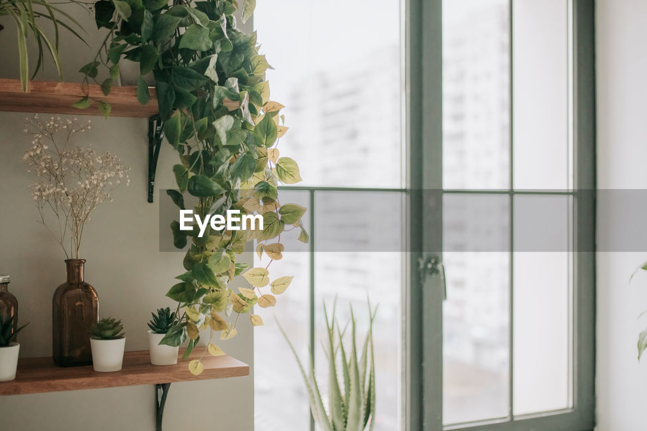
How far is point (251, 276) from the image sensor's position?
136 centimetres

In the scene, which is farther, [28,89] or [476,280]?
[476,280]

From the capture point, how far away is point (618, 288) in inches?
91.4

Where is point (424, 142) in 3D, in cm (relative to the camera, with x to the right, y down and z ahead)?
(33, -24, 203)

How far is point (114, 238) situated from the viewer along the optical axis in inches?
56.8

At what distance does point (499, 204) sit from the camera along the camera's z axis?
87.4 inches

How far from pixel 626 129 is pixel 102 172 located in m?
1.86

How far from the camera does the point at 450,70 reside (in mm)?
2141

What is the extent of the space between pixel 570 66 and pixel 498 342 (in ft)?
3.49

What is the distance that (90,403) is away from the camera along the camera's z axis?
1409mm

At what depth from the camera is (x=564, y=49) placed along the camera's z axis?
93.2 inches

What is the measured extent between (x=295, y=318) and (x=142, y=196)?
634 mm

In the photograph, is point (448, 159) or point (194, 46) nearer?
point (194, 46)

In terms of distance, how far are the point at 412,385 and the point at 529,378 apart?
0.53 m

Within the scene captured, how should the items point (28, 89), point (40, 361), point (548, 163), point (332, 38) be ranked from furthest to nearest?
point (548, 163) > point (332, 38) > point (40, 361) > point (28, 89)

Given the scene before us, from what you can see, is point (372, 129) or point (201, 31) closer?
point (201, 31)

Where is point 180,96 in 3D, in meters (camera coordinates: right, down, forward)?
(-0.29, -0.24, 1.21)

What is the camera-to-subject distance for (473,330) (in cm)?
217

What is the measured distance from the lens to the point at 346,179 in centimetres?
195

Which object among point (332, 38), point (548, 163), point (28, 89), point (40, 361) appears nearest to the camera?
point (28, 89)

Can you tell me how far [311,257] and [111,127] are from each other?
730 millimetres

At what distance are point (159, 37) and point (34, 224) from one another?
0.53m

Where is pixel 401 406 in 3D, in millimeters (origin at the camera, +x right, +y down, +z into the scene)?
(254, 624, 2028)
